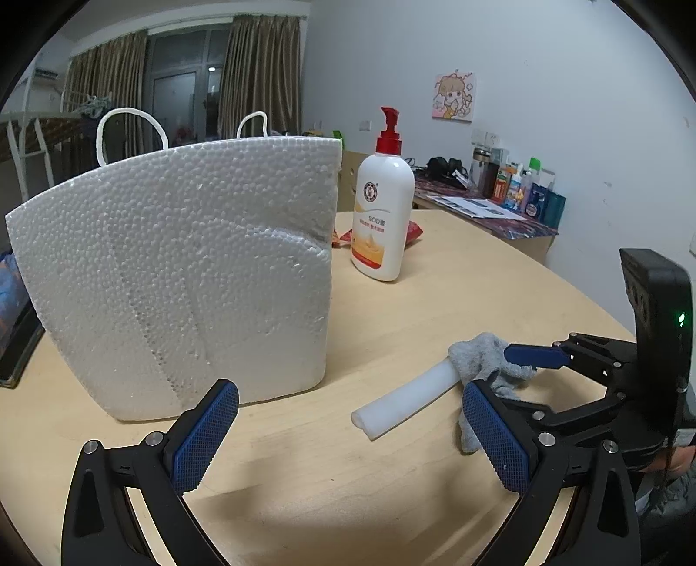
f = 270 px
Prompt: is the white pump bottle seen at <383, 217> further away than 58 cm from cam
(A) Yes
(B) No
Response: B

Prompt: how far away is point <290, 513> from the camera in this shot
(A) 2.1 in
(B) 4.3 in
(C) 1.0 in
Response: B

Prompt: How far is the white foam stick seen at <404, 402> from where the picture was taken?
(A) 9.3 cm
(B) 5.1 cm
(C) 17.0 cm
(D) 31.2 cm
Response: C

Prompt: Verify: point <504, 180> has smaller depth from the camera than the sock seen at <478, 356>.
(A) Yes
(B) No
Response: B

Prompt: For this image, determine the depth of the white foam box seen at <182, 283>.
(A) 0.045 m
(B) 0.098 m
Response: B

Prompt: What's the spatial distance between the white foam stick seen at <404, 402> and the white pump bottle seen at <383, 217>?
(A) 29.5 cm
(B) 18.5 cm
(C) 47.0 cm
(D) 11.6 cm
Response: B

